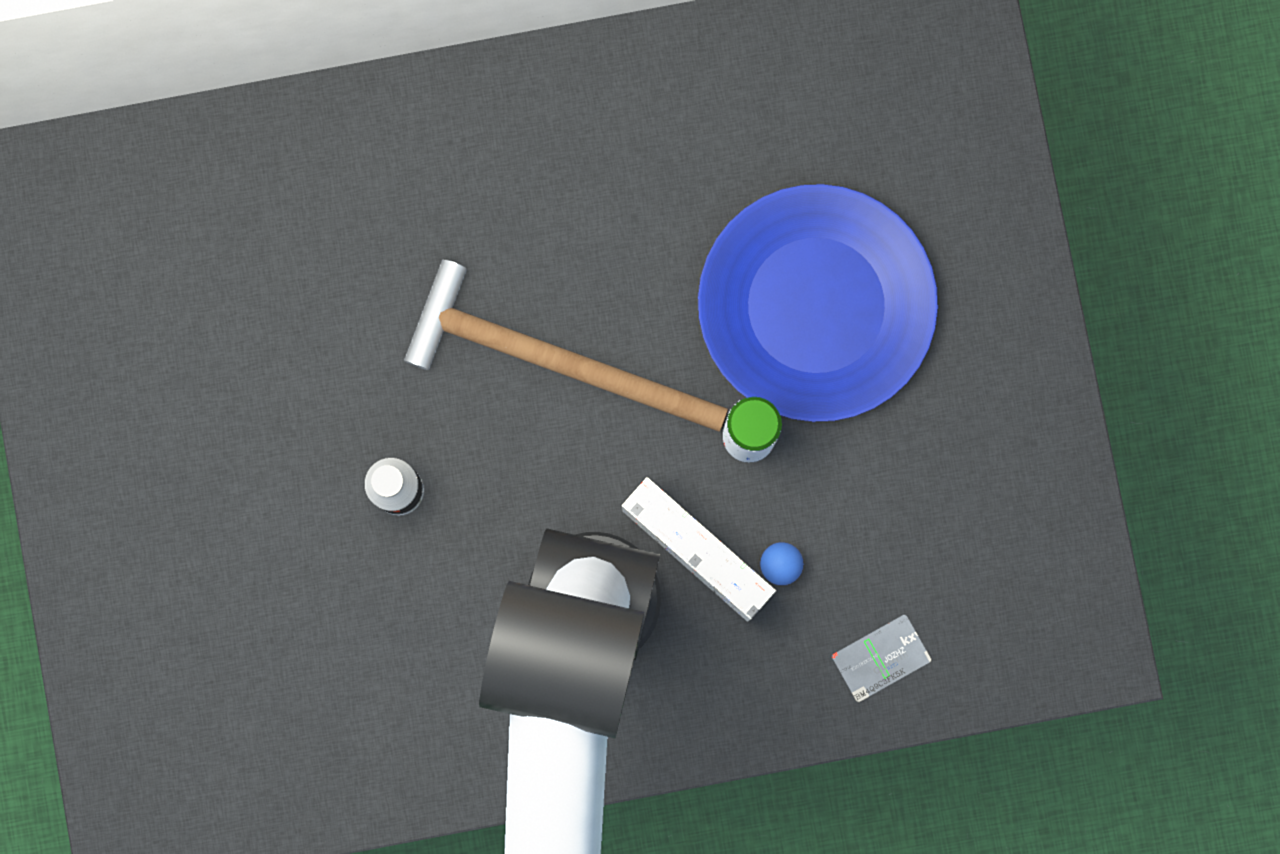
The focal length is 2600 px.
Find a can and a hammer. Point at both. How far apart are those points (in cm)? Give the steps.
Can: pixel (752, 429), depth ≈ 250.4 cm
Hammer: pixel (542, 354), depth ≈ 262.1 cm
Difference in the image plane ≈ 22.0 cm
Depth difference = 262.1 − 250.4 = 11.7 cm
Straight-line distance = √(difference in the image plane² + depth difference²) = √(22.0² + 11.7²) = 24.9 cm
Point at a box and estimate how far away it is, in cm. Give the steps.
Position in the image: (697, 549)
Edges: (634, 493), (761, 605)
Size in pixels = √((761 − 634)² + (605 − 493)²) = 169 px
Physical size ≈ 16.6 cm
Distance from the camera = focal length × physical size / size in pixels = 2600 × 16.6 / 169 = 255.4 cm
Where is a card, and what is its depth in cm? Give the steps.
Position in the image: (881, 658)
Edges: (845, 678), (918, 637)
Size in pixels = √((918 − 845)² + (678 − 637)²) = 84 px
Physical size ≈ 8.5 cm
Distance from the camera = focal length × physical size / size in pixels = 2600 × 8.5 / 84 = 263.1 cm
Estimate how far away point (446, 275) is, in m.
2.628
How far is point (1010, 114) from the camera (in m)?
2.670
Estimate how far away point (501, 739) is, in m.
2.608
